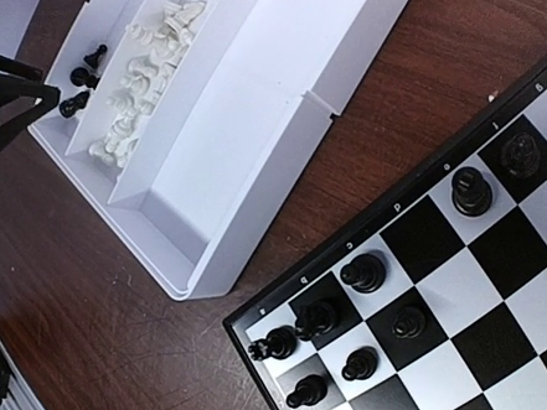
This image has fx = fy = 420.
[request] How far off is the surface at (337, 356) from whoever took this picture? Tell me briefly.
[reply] Relative to the camera, the surface at (337, 356) sits at a depth of 20.8 centimetres.
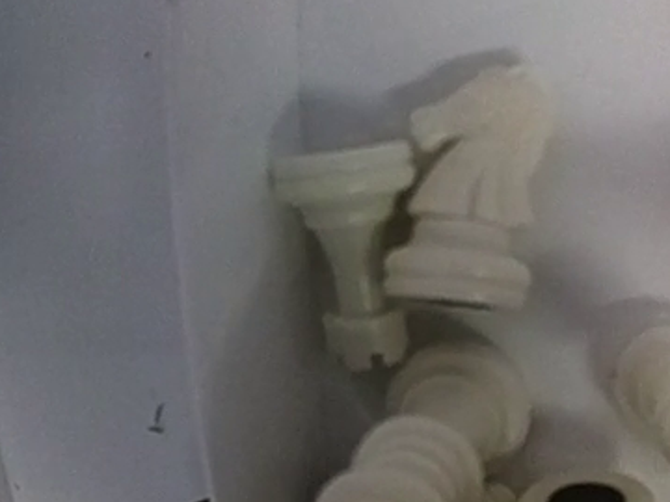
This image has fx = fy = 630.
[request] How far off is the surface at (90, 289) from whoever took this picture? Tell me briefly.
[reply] Relative to the camera, the surface at (90, 289) sits at a depth of 10.5 centimetres.
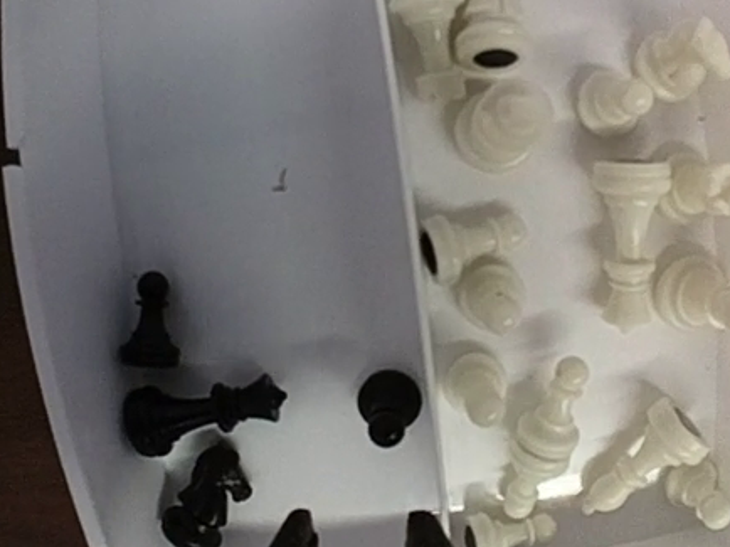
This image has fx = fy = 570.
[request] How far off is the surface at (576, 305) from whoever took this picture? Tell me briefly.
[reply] Relative to the camera, the surface at (576, 305) sits at a depth of 13.3 centimetres.
